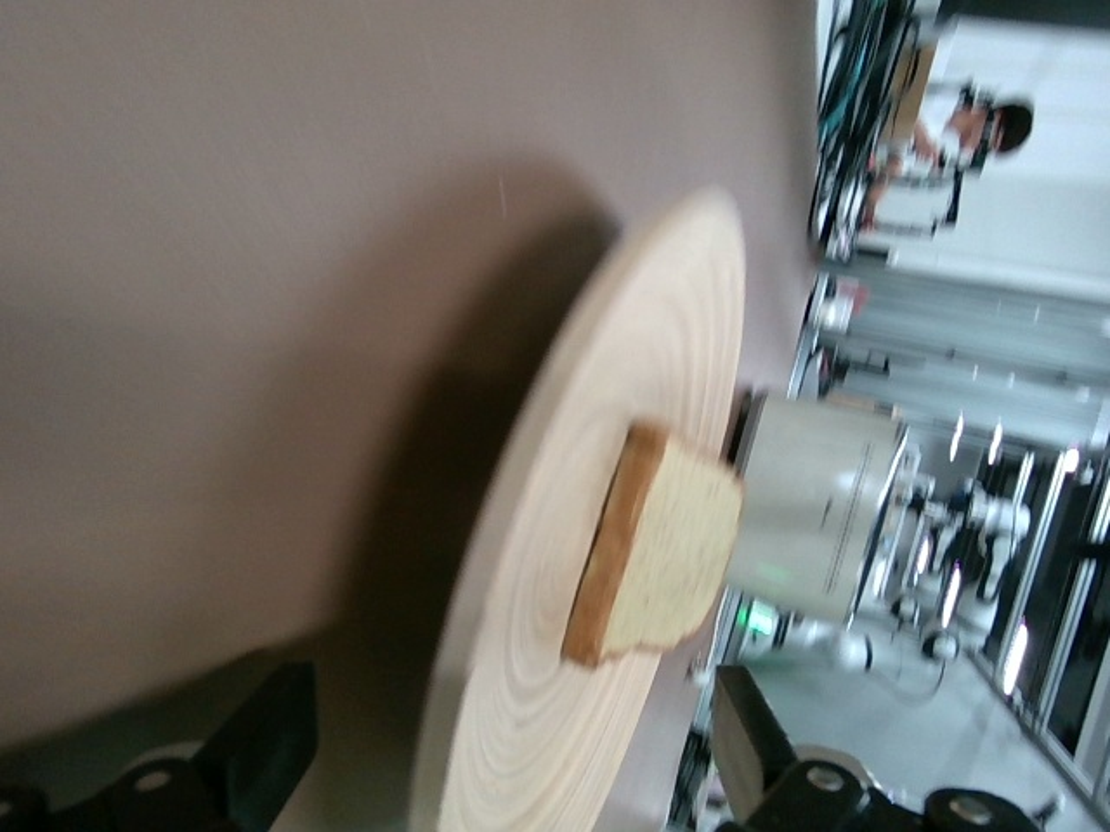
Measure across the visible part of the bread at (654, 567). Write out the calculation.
Actual span ≈ 10.0 cm
Endpoints: (628, 652), (693, 447)
Span in the image = √((693 − 628)² + (652 − 447)²) = 215 px
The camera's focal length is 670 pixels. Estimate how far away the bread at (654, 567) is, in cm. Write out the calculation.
Distance = focal length × actual span ÷ span in the image = 670 × 10.0 ÷ 215 = 31.2 cm
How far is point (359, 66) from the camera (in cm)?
13.1
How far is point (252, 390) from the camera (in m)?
0.127
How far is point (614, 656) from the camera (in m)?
0.299
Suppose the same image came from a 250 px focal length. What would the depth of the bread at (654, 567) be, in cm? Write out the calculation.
Distance = focal length × actual span ÷ span in the image = 250 × 10.0 ÷ 215 = 11.6 cm
